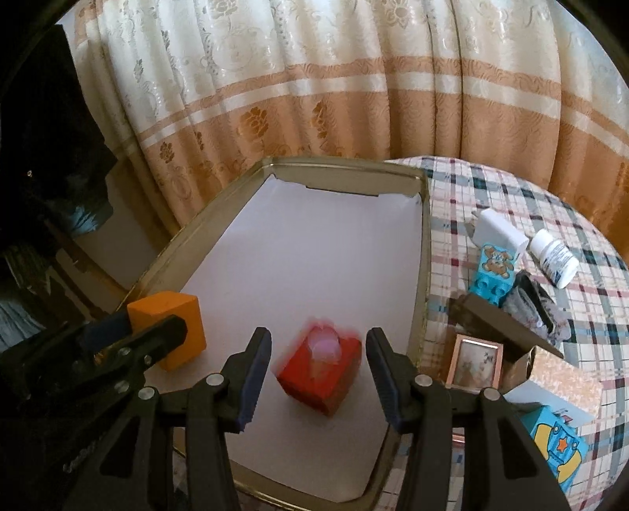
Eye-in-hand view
Operator: Report the depth value at the spot at column 320, row 477. [cm] Number only.
Robot: 9.7
Operator: What is the depth value of the spot at column 192, row 259? [cm] Number only.
Robot: 20.4
Operator: What depth would a depth sensor at the camera report for the spot at column 271, row 414? [cm] Number only.
Robot: 12.6
Operator: Say the depth of the spot at column 195, row 185. [cm] Number only.
Robot: 72.7
Operator: i need the depth for the spot at column 462, row 118
[cm] Number only.
Robot: 29.2
Operator: what depth is the spot at column 205, row 282 at
[cm] Number only.
Robot: 20.0
